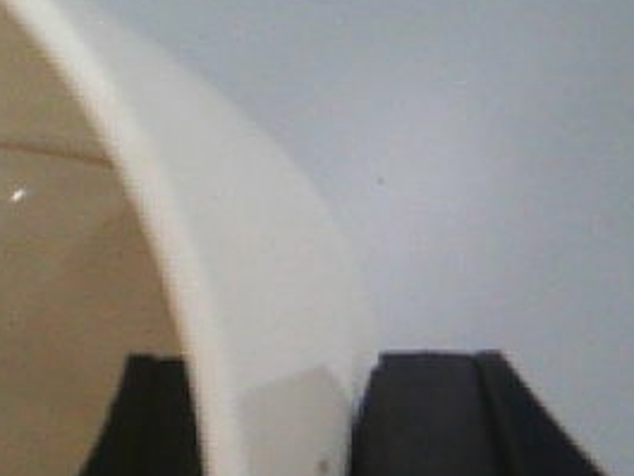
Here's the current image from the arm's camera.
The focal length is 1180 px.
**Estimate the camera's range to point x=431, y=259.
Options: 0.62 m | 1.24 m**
1.24 m

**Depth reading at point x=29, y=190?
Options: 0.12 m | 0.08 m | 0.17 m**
0.17 m

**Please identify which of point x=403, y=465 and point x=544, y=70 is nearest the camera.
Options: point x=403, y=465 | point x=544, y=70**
point x=403, y=465

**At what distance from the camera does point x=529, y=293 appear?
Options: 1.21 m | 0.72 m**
1.21 m

